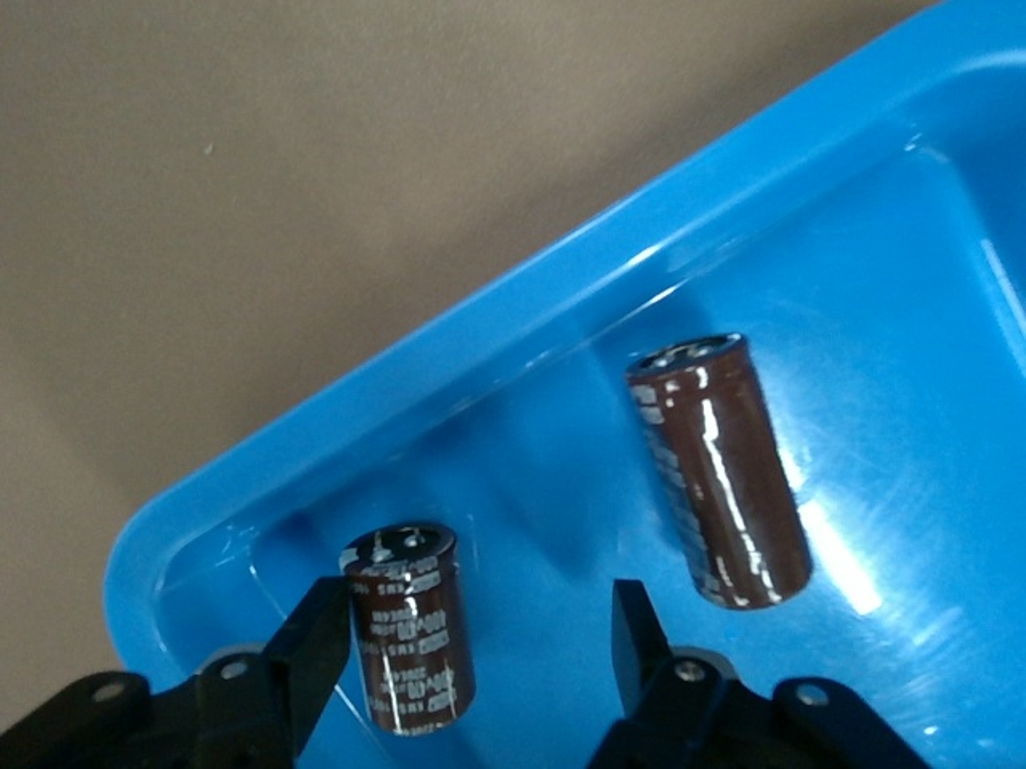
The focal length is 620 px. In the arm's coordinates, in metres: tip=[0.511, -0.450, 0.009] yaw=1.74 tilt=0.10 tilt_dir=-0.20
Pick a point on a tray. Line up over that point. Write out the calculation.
Tray: pixel (845, 231)
Going straight down, the gripper lands at: (483, 600)
Gap right in the image ≈ 0.092 m
Gap up in the image ≈ 0.101 m
Image right, in the arm's axes = (cos(yaw), sin(yaw)) = (cos(1.74), sin(1.74)) = (-0.168, 0.986)
Image up, in the arm's axes = (-sin(yaw), cos(yaw)) = (-0.986, -0.168)
Move = gap right × image right + gap up × image up = 0.092 × (-0.168, 0.986) + 0.101 × (-0.986, -0.168) = (-0.115, 0.074) m
New position = tip + move = (0.511, -0.450) + (-0.115, 0.074) = (0.396, -0.376) m
Length of the move = √((-0.115)² + 0.074²) = 0.137 m
Lined up before moving (within 0.02 m)? 0.137 ≥ 0.02, so no
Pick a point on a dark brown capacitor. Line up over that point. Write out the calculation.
Dark brown capacitor: pixel (696, 391)
Going straight down, the gripper lands at: (483, 600)
Gap right in the image ≈ 0.051 m
Gap up in the image ≈ 0.065 m
Image right, in the arm's axes = (cos(yaw), sin(yaw)) = (cos(1.74), sin(1.74)) = (-0.168, 0.986)
Image up, in the arm's axes = (-sin(yaw), cos(yaw)) = (-0.986, -0.168)
Move = gap right × image right + gap up × image up = 0.051 × (-0.168, 0.986) + 0.065 × (-0.986, -0.168) = (-0.073, 0.039) m
New position = tip + move = (0.511, -0.450) + (-0.073, 0.039) = (0.438, -0.411) m
Length of the move = √((-0.073)² + 0.039²) = 0.083 m
Lined up before moving (within 0.02 m)? 0.083 ≥ 0.02, so no
